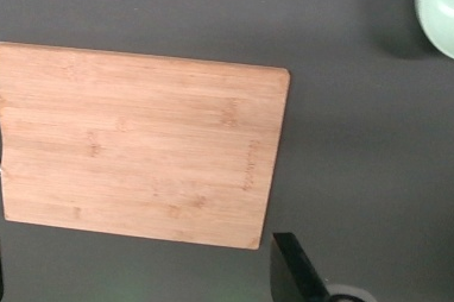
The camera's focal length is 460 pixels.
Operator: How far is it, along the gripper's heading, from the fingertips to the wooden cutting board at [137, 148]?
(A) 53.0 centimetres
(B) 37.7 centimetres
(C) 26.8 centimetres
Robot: B
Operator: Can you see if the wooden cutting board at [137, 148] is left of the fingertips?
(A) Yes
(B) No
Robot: A
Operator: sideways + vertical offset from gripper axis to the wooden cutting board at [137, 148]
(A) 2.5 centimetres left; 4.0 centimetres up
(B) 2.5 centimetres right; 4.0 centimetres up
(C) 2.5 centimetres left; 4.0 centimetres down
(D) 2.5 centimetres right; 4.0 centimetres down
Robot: C
